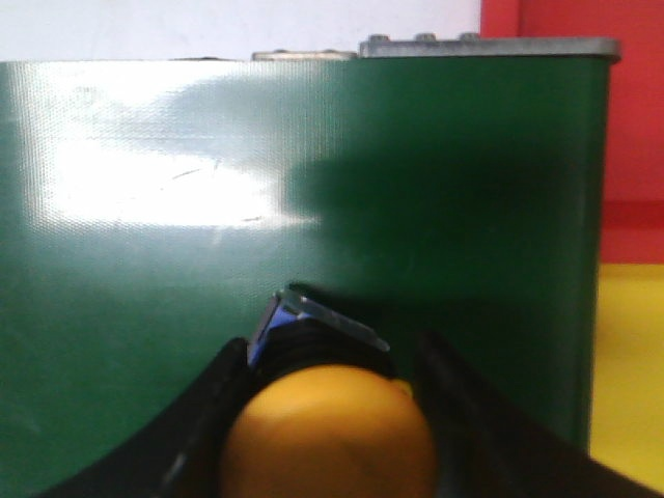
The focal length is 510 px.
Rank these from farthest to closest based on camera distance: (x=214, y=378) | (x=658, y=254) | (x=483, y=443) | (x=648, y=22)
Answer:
(x=648, y=22) → (x=658, y=254) → (x=214, y=378) → (x=483, y=443)

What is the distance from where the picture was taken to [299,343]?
0.365ft

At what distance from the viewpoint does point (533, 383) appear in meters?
0.162

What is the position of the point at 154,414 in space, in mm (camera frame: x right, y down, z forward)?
(-56, 57, 167)

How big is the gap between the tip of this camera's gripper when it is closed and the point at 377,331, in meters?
0.047

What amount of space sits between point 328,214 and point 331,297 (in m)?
0.026

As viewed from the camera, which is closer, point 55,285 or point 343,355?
point 343,355

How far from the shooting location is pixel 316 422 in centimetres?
8.4

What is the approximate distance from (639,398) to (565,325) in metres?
0.105

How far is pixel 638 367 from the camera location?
0.229 meters

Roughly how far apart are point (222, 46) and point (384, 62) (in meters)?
0.102

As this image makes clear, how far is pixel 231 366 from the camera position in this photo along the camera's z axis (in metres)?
0.097

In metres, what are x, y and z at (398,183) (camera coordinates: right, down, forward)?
(0.022, -0.017, 0.158)

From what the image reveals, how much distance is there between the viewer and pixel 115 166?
0.159 m

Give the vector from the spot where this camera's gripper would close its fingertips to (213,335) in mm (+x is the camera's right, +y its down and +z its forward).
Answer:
(-40, 0, 47)

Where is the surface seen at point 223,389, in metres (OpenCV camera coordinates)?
(-0.018, 0.027, 0.089)

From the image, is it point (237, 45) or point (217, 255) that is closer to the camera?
point (217, 255)

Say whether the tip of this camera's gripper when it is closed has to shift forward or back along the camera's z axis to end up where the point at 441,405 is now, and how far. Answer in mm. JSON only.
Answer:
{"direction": "back", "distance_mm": 25}

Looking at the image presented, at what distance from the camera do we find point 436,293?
16.1 cm

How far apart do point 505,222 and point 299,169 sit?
66mm

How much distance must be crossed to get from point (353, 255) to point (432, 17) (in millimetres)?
124

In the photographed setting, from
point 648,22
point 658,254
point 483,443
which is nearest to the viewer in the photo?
point 483,443

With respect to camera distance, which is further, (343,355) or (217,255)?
(217,255)

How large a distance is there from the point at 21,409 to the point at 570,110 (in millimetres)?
197

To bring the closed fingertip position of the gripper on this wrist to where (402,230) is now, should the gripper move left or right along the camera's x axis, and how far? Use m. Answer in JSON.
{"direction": "right", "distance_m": 0.020}

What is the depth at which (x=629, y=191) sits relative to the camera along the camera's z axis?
22.0 cm

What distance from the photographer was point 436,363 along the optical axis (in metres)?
0.097
